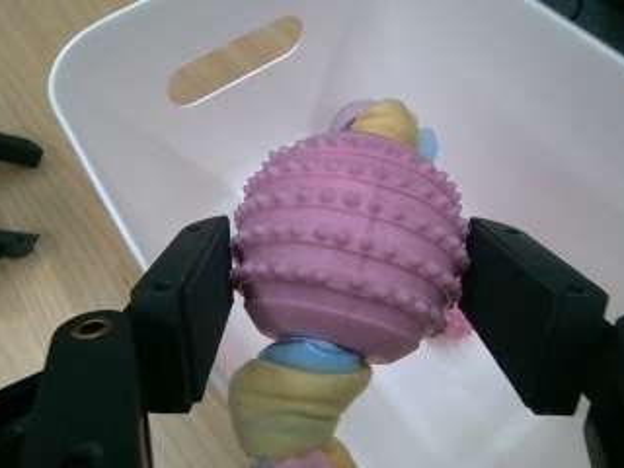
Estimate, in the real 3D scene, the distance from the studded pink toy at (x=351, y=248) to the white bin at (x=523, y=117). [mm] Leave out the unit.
176
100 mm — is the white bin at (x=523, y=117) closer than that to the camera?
No
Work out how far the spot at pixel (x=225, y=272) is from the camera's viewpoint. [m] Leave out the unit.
0.089
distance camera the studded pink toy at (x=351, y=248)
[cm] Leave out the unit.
7.0
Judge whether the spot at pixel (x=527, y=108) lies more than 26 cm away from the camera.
No
